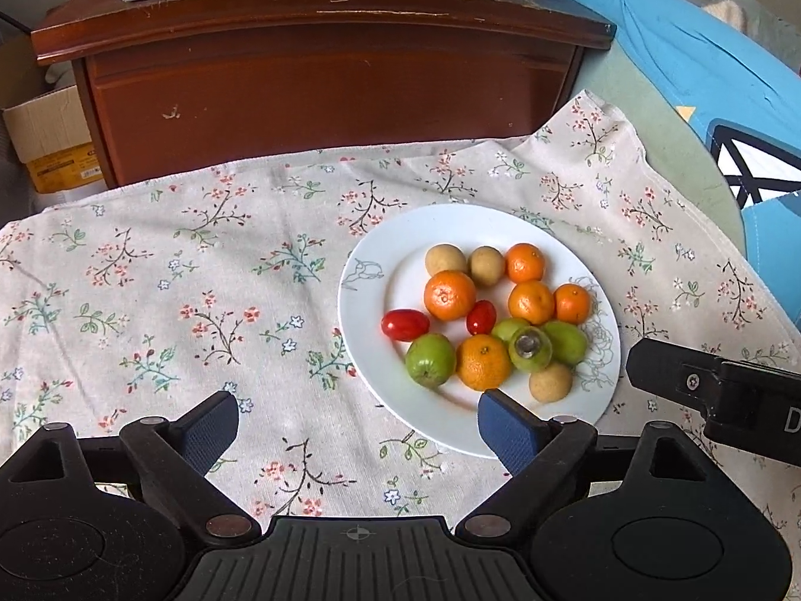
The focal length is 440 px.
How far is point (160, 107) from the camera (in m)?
0.298
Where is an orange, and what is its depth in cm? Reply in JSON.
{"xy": [448, 291], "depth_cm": 27.5}
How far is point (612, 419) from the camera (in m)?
0.252
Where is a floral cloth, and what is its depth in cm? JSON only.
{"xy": [122, 304], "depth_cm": 28.1}
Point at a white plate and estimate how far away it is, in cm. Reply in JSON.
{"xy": [383, 275], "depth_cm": 30.1}
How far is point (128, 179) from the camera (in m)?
0.340
